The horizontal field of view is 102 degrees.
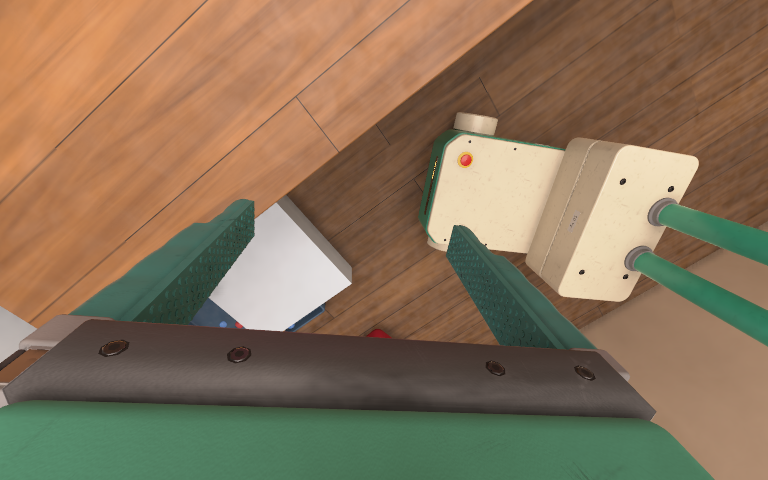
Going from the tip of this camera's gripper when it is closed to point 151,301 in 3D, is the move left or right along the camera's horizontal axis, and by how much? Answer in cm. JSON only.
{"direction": "left", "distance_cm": 5.2}

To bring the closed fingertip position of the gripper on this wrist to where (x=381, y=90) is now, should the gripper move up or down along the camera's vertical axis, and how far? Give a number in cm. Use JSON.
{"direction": "up", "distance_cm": 17.1}

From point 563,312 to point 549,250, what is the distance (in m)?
0.693

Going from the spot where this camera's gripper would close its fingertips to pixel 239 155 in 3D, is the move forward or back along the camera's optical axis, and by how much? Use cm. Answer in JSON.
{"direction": "forward", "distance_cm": 17.9}

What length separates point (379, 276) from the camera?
52.14 inches

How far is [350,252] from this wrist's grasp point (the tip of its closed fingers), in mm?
1068

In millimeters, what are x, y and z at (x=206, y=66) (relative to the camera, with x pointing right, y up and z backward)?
(-196, 192, -347)

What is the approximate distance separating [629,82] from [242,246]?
1439 millimetres

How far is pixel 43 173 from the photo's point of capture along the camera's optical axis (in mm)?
374

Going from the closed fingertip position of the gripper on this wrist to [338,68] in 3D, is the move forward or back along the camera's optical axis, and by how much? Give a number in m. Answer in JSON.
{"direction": "forward", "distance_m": 0.152}

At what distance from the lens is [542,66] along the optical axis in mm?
1060

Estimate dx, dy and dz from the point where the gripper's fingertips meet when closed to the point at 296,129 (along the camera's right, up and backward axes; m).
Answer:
(-0.088, 0.128, -0.174)

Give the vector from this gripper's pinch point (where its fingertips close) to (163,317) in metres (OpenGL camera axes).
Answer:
(-0.053, -0.032, 0.106)

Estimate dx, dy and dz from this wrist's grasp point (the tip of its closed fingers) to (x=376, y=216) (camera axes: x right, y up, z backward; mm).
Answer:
(-11, 85, -1010)

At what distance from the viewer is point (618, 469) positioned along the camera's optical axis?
0.056m

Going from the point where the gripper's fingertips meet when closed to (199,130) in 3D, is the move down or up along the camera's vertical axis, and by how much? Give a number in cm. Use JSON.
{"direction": "up", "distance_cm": 12.3}

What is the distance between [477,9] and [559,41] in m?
0.924

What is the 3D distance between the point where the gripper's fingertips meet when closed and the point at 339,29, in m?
0.265

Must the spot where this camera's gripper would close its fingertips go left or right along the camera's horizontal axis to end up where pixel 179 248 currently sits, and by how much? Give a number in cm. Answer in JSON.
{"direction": "left", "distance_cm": 6.3}

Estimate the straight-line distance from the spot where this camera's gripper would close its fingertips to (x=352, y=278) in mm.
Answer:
1127
